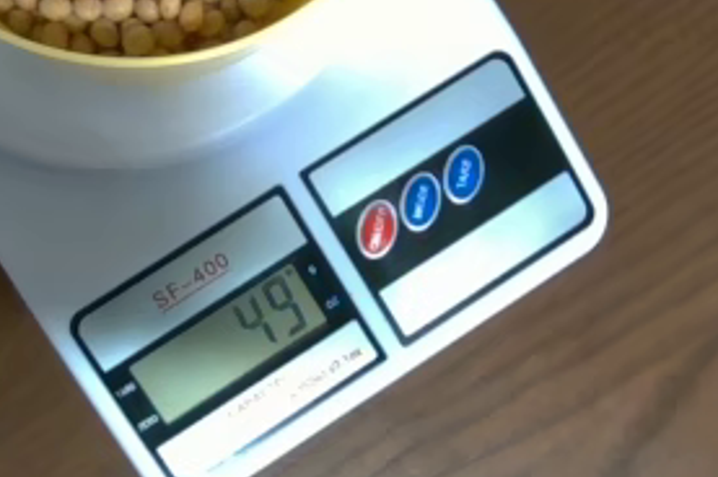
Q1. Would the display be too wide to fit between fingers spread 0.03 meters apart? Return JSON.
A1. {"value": false}

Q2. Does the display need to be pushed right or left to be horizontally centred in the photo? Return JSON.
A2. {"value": "right"}

